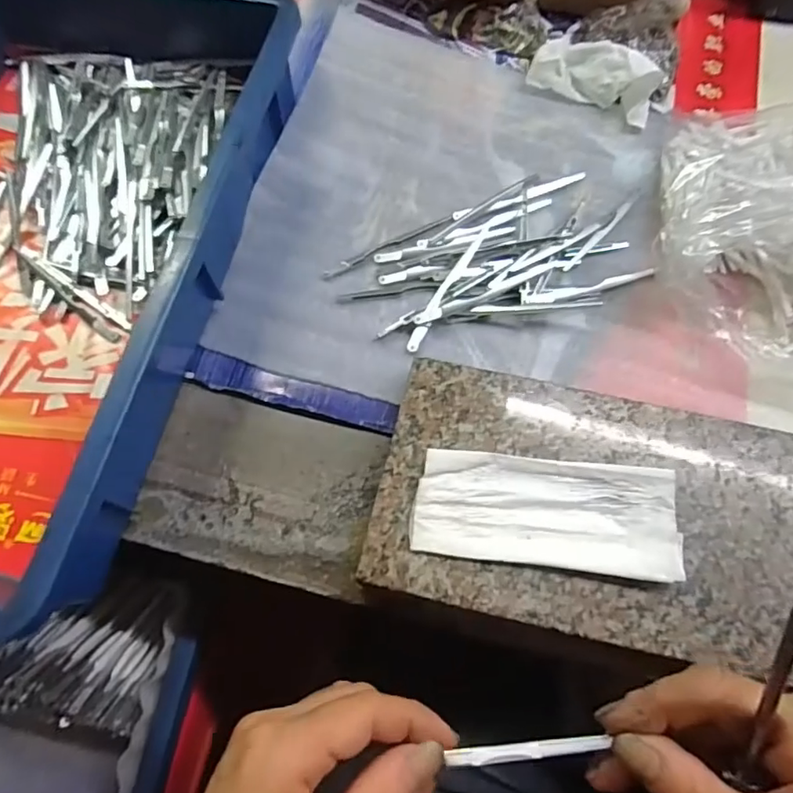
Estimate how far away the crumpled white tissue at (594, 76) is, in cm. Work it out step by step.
Opposite edges: (536, 50), (651, 96)
True size ≈ 9.6 cm
Apparent size = √((651 − 536)² + (96 − 50)²) = 124 px
Focal length ≈ 550 px
Distance = focal length × true size / apparent size = 550 × 9.6 / 124 = 42.6 cm
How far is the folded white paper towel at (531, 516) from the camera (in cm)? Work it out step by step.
Opposite edges: (411, 511), (683, 538)
True size ≈ 14.4 cm
Apparent size = √((683 − 411)² + (538 − 511)²) = 273 px
Distance = focal length × true size / apparent size = 550 × 14.4 / 273 = 29.0 cm
